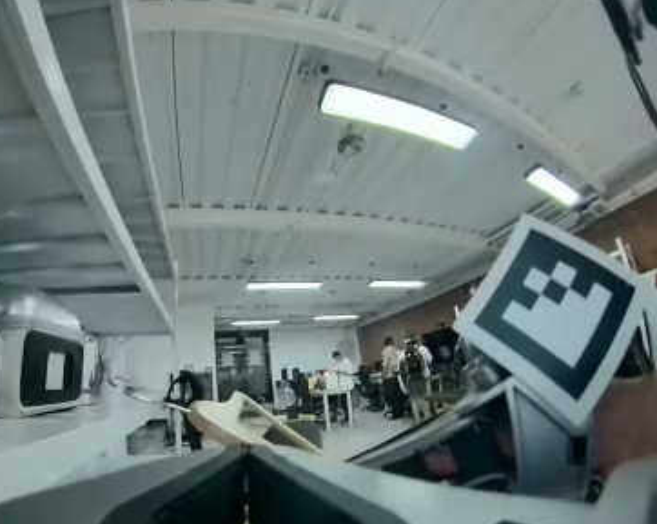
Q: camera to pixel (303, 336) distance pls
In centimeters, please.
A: 516.1 cm
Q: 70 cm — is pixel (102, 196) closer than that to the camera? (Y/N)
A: Y
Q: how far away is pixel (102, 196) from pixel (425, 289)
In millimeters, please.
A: 5669 mm
